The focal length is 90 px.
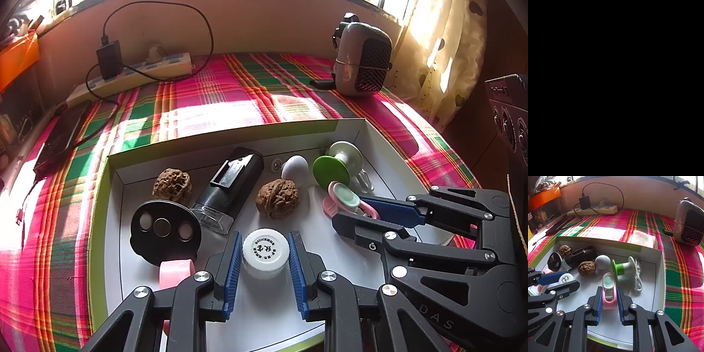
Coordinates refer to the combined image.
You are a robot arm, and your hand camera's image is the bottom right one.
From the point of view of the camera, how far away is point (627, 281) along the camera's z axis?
0.140 m

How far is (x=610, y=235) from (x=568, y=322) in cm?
21.3

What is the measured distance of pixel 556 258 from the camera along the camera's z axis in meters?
0.148

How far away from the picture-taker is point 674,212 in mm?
332

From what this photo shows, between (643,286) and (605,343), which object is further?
(643,286)

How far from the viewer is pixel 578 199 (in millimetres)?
402

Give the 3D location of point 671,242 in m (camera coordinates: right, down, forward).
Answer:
(0.160, -0.063, 0.215)

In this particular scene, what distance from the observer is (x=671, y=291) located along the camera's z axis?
0.414 feet

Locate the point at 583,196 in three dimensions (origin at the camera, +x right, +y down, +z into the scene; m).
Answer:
(-0.149, -0.335, 0.318)

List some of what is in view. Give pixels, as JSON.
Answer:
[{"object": "white cable", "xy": [638, 281]}]

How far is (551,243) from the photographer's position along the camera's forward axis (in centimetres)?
17.2

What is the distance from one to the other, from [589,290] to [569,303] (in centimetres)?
3.9

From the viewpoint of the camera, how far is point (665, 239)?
0.221m

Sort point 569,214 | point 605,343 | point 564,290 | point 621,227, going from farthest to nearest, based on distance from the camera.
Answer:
1. point 569,214
2. point 621,227
3. point 564,290
4. point 605,343

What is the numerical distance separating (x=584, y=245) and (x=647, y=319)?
0.578 feet

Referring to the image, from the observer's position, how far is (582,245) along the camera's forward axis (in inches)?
7.18

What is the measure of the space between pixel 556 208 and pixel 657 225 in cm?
58.9

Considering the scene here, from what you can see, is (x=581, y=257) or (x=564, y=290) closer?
(x=564, y=290)
